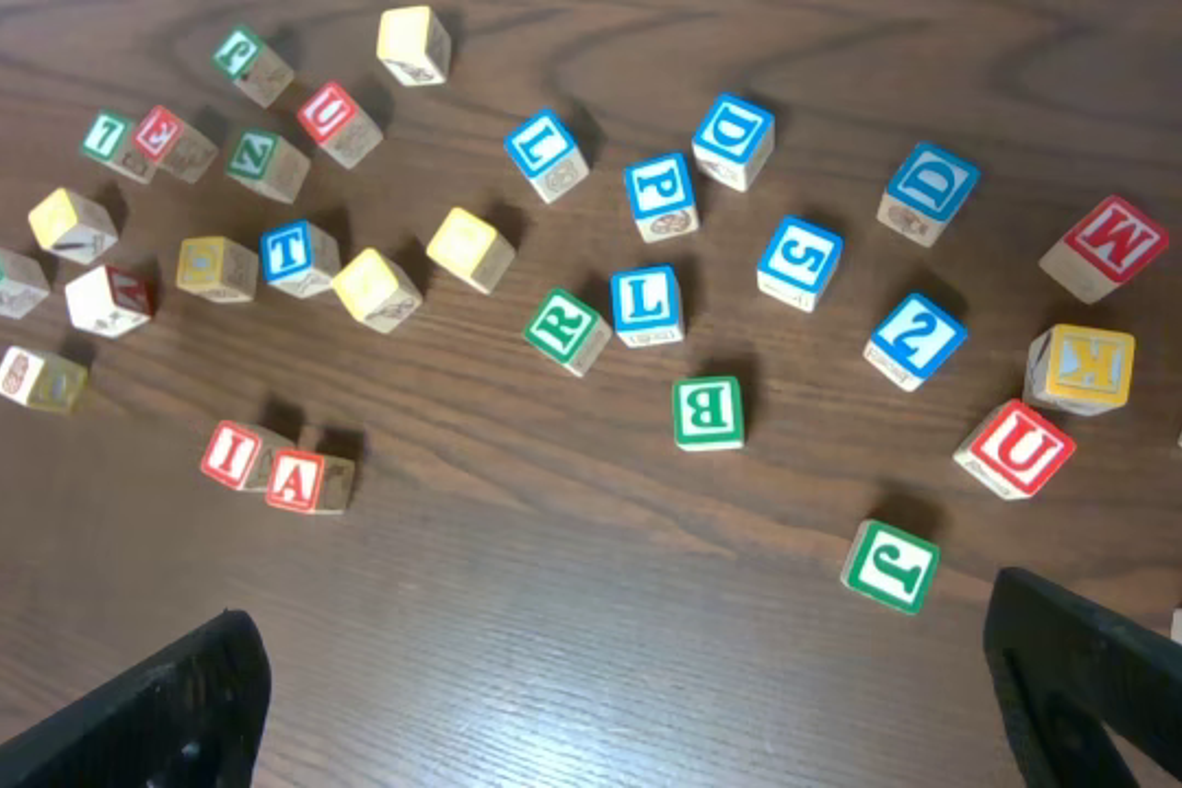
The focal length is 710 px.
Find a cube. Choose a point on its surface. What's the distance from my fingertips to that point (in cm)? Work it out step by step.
Where the fingertips would meet: at (599, 650), depth ≈ 9.5 cm
Cube: at (931, 184), depth ≈ 31.7 cm
Ahead = object depth − fingertip depth = 31.7 − 9.5 = 22.2 cm
Right of the fingertips ≈ 14.8 cm
Down from the fingertips ≈ -12.7 cm
Total distance = √(ahead² + right² + down²) = √(22.2² + 14.8² + (-12.7)²) = 29.5 cm
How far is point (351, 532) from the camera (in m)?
0.39
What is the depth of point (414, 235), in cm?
41.1
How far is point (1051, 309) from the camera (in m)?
0.33
